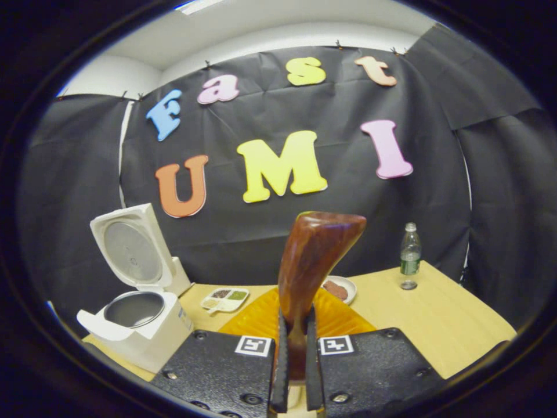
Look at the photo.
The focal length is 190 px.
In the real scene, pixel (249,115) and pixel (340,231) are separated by 35.3 inches, point to point.
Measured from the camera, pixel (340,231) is 2.9 inches away.
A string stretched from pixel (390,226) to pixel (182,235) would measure 37.5 inches.
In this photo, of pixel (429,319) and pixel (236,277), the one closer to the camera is pixel (429,319).
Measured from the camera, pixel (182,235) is 31.6 inches away.
